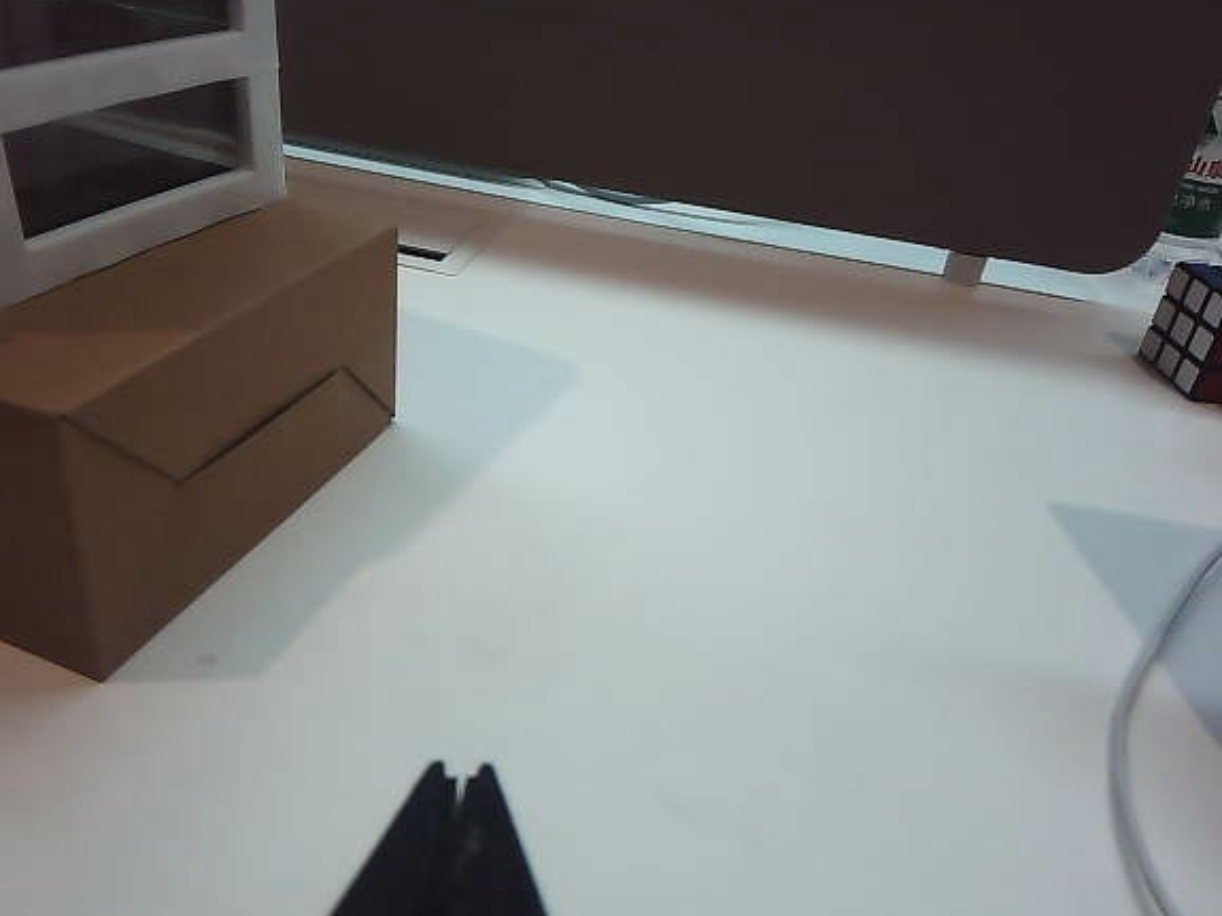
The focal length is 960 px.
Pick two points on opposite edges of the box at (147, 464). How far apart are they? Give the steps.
Actual span ≈ 10.6 cm
Opposite edges: (87, 277), (192, 600)
Apparent span = √((192 - 87)² + (600 - 277)²) = 340 px
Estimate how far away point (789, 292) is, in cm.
59.5
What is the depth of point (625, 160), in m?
0.643
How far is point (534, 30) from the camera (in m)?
0.619
